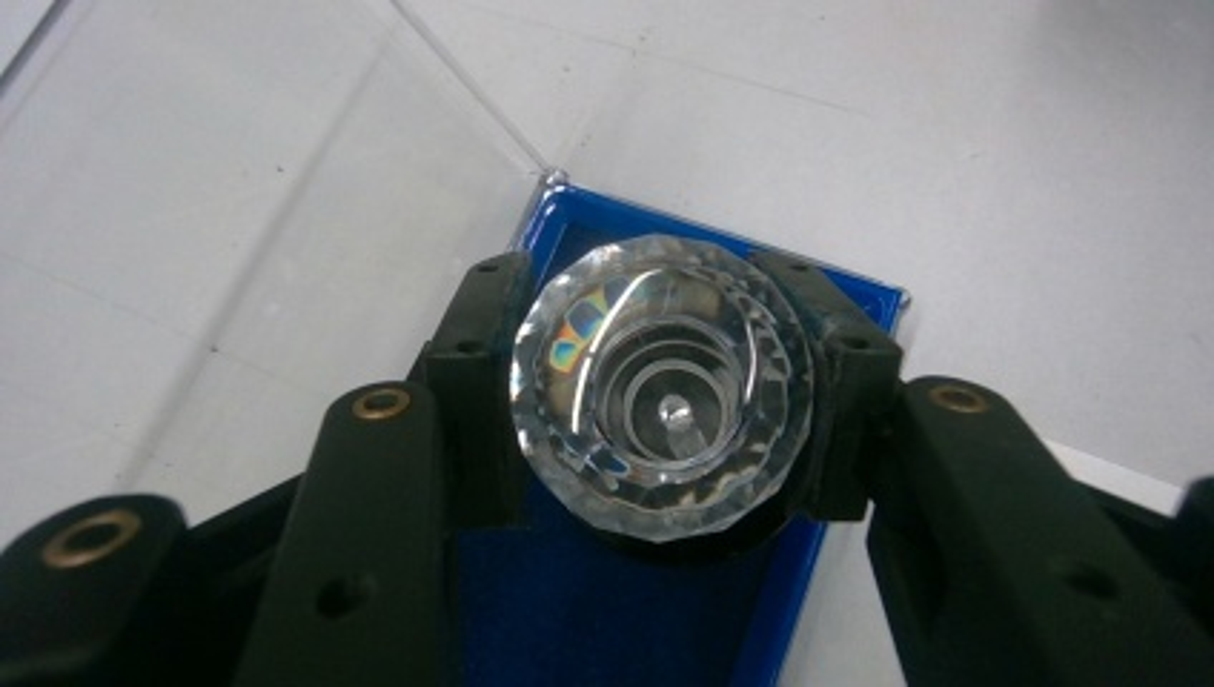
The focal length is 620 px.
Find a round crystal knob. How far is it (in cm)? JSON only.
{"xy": [662, 364], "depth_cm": 8.8}
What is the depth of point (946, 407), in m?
0.07
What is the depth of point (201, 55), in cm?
18.9
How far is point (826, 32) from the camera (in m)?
0.17
